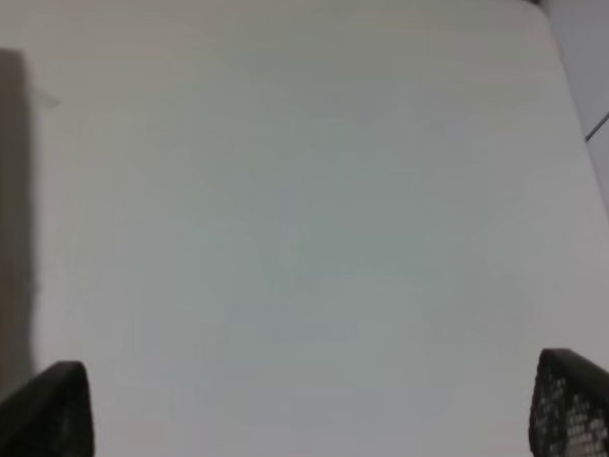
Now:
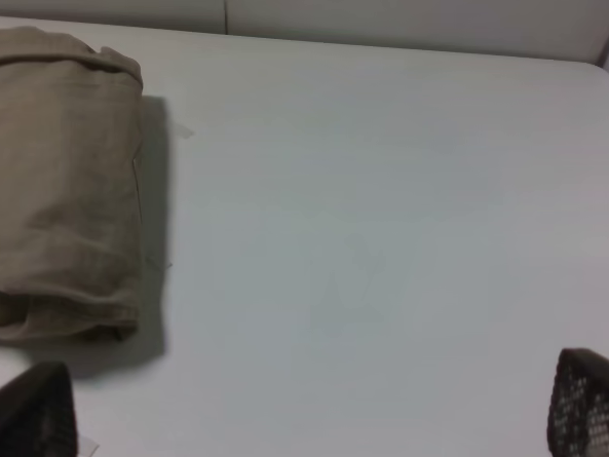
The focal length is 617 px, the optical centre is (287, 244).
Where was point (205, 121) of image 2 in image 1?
[74, 83]
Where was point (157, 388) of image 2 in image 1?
hidden
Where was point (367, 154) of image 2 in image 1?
[269, 122]
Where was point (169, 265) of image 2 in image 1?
[37, 288]
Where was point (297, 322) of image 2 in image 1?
[190, 350]
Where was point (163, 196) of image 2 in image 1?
[26, 193]
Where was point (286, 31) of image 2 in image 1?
out of view
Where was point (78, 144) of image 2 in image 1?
out of view
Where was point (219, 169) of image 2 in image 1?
[93, 151]
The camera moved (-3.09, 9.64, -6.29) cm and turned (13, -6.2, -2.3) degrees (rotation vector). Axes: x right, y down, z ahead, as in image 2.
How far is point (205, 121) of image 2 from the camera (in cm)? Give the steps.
Same point in image 1: (74, 83)
Lens distortion: small
Without the rotation = (74, 83) rotated by (-13, 6.2, 2.3) degrees = (156, 223)
Shift in y = 223 - 121 = 102 px
Pixels from centre = 223 - 244 = -21 px
Depth = (focal length * move down - pixels from centre * move ahead) / shift = (617 * 9.64 - (-21) * (-6.29)) / 102 = (5947.88 - 132.09) / 102 = 5815.79 / 102 = 57.0 cm
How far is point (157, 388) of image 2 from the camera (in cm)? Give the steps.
Same point in image 1: hidden, so can't triangulate
Depth by eye ~ 38.8 cm
